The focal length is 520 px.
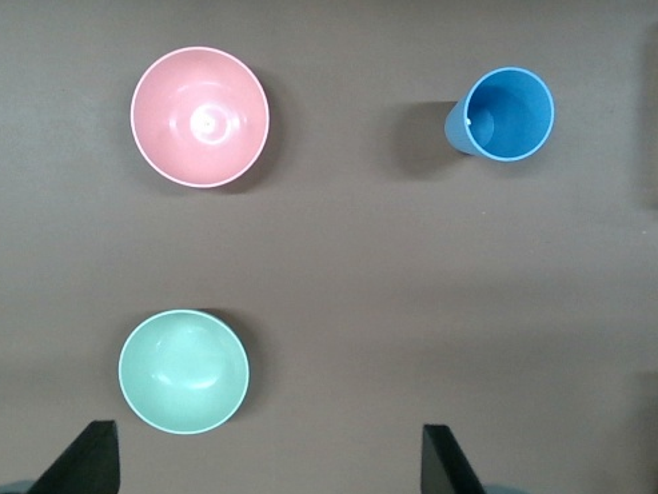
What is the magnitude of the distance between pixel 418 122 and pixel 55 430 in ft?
1.775

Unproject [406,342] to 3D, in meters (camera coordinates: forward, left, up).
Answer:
(0.595, -0.088, -0.109)

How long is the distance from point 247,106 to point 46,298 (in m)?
0.310

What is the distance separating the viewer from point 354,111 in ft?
1.838

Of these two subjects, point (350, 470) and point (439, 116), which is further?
point (350, 470)

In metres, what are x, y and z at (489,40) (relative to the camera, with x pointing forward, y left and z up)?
(0.561, -0.172, 0.222)

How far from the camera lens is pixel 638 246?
601 mm

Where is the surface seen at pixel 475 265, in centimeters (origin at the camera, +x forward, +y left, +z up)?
(59.0, -16.5, -2.1)

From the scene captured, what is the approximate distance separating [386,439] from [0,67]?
1.947ft

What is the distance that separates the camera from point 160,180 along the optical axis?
0.555m

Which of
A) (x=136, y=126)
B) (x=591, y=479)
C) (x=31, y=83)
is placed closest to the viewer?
(x=136, y=126)

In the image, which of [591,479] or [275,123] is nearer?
[275,123]

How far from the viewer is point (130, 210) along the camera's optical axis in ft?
1.826

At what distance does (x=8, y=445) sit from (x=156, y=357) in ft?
0.683

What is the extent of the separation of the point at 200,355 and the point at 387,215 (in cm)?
26.3

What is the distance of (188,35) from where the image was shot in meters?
0.538

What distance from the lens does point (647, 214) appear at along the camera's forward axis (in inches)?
23.50

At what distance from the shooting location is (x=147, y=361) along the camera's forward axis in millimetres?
563

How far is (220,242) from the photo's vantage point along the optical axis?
56.8 centimetres

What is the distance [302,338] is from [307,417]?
0.095 meters

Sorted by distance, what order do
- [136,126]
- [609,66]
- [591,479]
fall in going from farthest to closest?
1. [591,479]
2. [609,66]
3. [136,126]

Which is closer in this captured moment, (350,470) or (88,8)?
(88,8)

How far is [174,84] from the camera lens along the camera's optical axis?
517 mm
